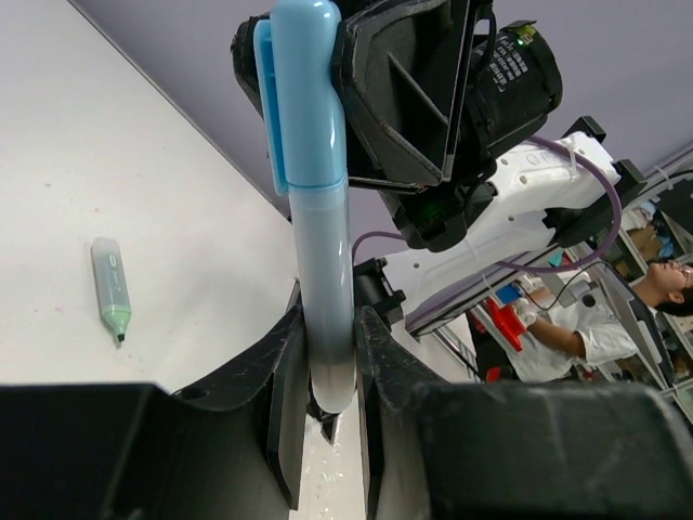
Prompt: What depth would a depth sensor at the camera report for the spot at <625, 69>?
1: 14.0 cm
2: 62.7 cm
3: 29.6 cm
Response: 2

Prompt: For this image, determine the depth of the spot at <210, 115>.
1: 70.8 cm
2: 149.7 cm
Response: 1

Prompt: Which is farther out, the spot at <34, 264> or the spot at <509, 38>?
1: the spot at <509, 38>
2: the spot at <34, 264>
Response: 2

